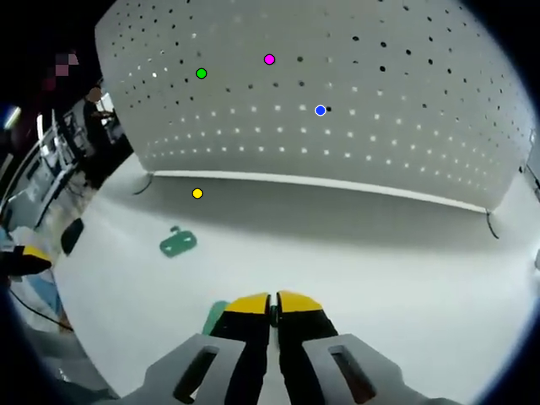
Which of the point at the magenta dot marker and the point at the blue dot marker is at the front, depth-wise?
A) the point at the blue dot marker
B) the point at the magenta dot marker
B
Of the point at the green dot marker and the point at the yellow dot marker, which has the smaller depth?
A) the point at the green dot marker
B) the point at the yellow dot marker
A
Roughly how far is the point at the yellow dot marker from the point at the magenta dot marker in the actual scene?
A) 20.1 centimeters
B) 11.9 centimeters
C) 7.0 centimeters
A
